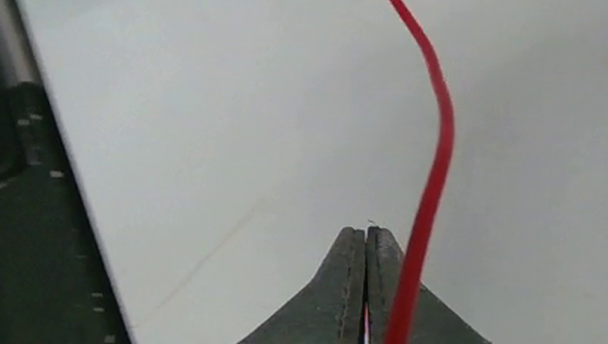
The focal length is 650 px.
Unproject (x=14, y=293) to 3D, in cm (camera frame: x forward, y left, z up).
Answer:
(28.8, 12.3, -5.2)

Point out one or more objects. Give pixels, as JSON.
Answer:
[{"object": "cable", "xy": [443, 120]}]

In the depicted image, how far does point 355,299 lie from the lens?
100mm

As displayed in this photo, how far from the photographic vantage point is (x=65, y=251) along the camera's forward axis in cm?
28.7

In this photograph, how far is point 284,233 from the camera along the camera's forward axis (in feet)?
0.877

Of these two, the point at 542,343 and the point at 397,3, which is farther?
the point at 397,3

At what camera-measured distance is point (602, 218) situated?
23.6 centimetres

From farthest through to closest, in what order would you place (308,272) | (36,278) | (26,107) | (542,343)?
(26,107) > (36,278) > (308,272) > (542,343)

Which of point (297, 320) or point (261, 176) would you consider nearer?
point (297, 320)

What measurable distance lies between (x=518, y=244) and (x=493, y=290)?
0.020 metres

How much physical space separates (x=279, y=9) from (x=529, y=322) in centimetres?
17.2

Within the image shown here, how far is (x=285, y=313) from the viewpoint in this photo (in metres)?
0.096

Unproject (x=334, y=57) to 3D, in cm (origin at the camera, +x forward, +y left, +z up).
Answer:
(28.2, -1.4, 5.0)

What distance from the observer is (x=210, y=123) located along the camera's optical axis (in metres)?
0.289

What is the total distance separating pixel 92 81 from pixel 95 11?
0.121ft

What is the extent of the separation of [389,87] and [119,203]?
5.03 inches

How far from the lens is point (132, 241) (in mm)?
284

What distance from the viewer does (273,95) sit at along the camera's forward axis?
28.5cm
